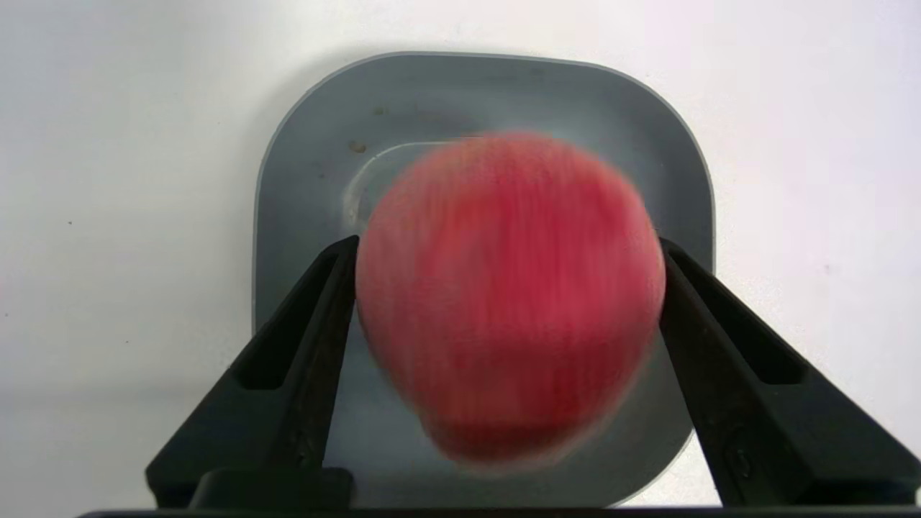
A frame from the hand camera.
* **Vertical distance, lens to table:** 15.8 centimeters
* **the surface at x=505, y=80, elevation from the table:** 1.8 centimeters
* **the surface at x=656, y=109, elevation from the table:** 2.2 centimeters
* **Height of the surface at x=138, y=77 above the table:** 0.0 centimeters
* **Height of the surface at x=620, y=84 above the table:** 2.2 centimeters
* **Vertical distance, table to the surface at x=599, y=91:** 1.9 centimeters
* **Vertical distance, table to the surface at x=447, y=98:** 1.5 centimeters
